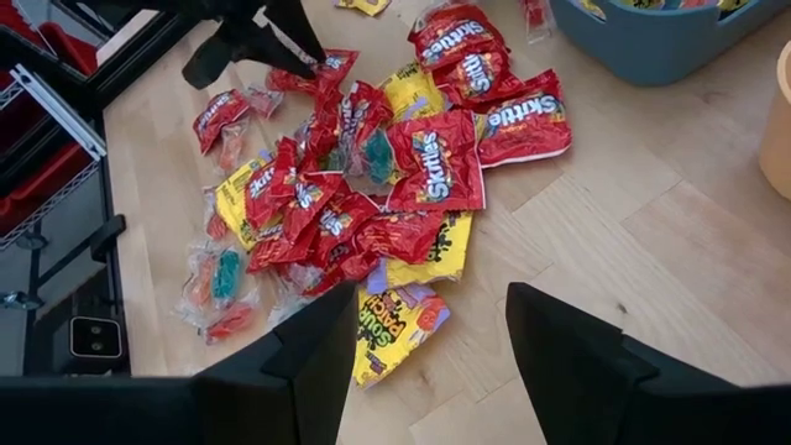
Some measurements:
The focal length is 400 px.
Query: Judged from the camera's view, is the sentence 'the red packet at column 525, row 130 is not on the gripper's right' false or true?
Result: False
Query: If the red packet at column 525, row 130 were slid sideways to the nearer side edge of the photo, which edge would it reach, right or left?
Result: Right
